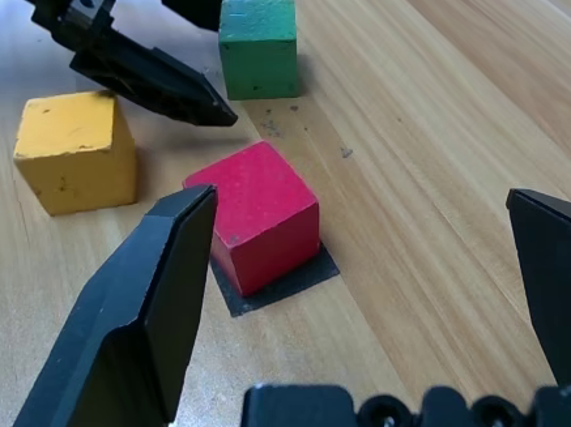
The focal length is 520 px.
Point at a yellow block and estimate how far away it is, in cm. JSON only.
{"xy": [75, 146], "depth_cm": 22.2}
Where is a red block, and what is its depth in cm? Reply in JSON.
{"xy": [267, 212], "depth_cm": 20.1}
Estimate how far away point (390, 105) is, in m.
0.29
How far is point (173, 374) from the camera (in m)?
0.09
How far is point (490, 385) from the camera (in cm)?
19.1
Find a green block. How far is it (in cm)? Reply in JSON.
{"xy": [258, 37], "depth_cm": 27.2}
